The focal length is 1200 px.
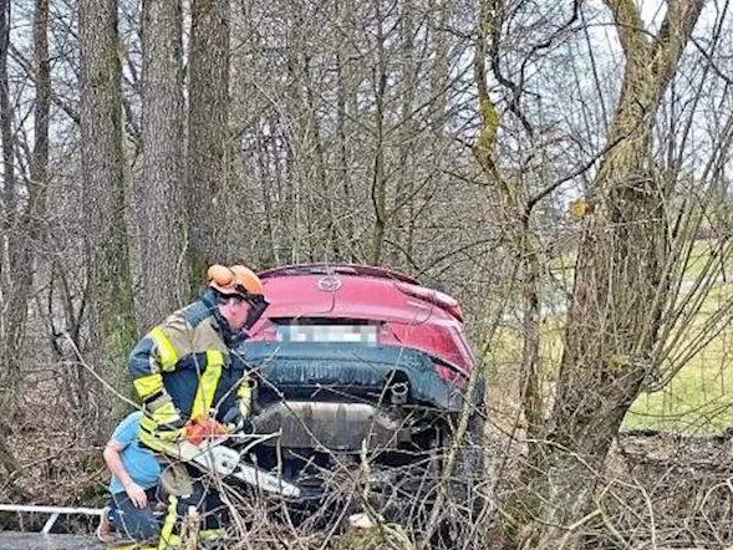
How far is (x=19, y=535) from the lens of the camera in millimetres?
7981

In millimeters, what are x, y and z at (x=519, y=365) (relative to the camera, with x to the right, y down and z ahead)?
(801, 478, 6348)

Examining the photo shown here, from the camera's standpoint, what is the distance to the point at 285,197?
494 inches

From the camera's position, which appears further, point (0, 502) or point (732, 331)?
point (0, 502)

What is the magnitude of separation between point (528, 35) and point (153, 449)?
4.35 m

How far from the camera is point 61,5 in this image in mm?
14249

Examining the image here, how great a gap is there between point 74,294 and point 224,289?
503cm

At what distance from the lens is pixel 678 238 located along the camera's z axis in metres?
6.05

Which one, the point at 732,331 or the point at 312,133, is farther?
the point at 312,133

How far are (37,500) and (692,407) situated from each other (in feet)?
16.3

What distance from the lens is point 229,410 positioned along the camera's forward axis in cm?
632

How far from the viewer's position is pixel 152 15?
922 cm

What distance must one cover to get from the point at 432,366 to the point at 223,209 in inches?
160

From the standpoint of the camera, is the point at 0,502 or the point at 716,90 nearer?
the point at 716,90

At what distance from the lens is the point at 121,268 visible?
937 cm

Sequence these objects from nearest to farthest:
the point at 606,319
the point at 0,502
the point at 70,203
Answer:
the point at 606,319 < the point at 0,502 < the point at 70,203

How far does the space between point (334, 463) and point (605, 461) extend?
1.54m

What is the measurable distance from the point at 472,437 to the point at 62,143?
8.53 metres

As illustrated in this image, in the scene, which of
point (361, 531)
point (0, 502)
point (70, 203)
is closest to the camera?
point (361, 531)

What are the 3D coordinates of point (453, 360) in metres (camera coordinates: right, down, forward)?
(0.45, 0.45, 6.29)

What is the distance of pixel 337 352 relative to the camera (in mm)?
6152

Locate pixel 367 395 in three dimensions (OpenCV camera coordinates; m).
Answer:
(0.00, 0.61, 6.02)

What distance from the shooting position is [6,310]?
9.65 meters
